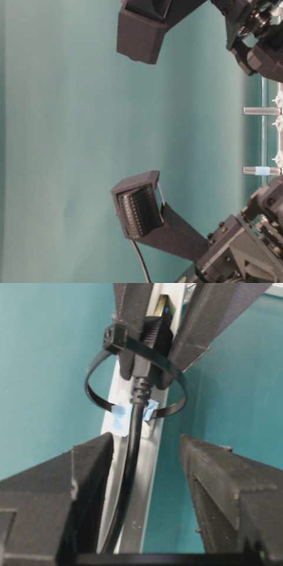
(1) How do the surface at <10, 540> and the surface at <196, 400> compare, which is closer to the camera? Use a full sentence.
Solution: Measured from the camera, the closer of the surface at <10, 540> and the surface at <196, 400> is the surface at <10, 540>.
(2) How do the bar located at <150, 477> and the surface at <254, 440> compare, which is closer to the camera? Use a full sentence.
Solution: Measured from the camera, the closer of the bar located at <150, 477> and the surface at <254, 440> is the bar located at <150, 477>.
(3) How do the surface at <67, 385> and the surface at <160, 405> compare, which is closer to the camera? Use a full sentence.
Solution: Measured from the camera, the closer of the surface at <67, 385> and the surface at <160, 405> is the surface at <160, 405>.
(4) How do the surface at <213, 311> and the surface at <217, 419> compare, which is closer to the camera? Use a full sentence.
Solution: Measured from the camera, the closer of the surface at <213, 311> and the surface at <217, 419> is the surface at <213, 311>.
